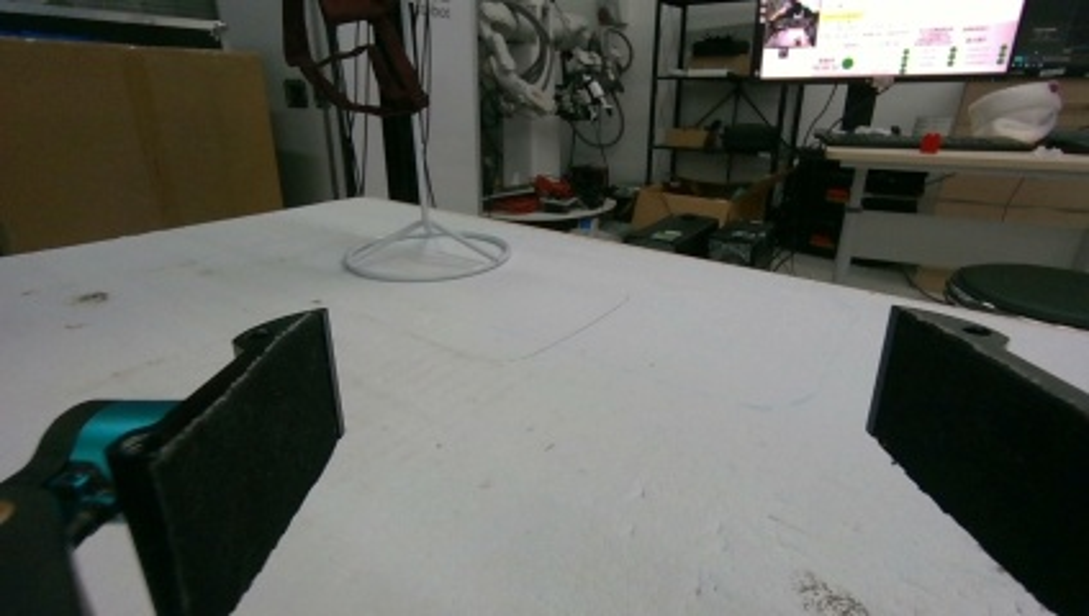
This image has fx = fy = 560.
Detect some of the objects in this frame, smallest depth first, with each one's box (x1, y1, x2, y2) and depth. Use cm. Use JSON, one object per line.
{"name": "white desk", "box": [0, 200, 1040, 616], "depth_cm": 23.8}
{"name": "white wire stand", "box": [344, 198, 511, 282], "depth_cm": 49.6}
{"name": "black round stool", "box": [945, 264, 1089, 329], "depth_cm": 91.3}
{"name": "brown cardboard panel", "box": [0, 41, 157, 252], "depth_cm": 139.3}
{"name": "cardboard box", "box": [0, 38, 283, 254], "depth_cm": 142.2}
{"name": "large display screen", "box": [753, 0, 1025, 80], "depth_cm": 153.9}
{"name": "brown cardboard panel", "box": [128, 49, 283, 226], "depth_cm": 161.4}
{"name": "white desk", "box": [827, 146, 1089, 282], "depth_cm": 164.1}
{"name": "cardboard box", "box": [632, 172, 786, 228], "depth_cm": 271.2}
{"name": "cardboard box", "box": [688, 54, 753, 77], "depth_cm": 277.9}
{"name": "cardboard box", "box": [665, 128, 714, 149], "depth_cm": 295.5}

